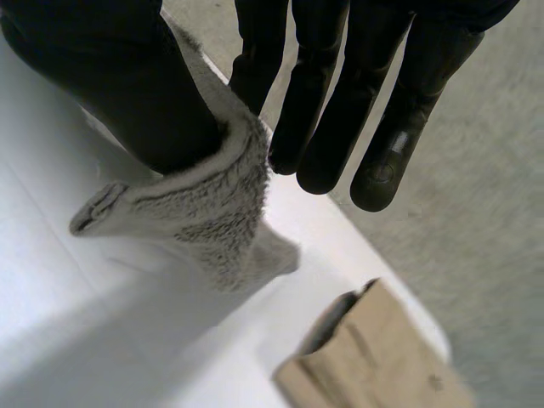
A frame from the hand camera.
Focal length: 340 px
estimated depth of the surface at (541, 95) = 532 millimeters
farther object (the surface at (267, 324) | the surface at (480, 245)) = The surface at (480, 245)
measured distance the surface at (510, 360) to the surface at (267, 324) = 568 millimeters
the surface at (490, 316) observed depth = 633 millimeters
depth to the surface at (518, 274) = 597 millimeters
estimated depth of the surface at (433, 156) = 621 millimeters
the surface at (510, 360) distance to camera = 633 millimeters
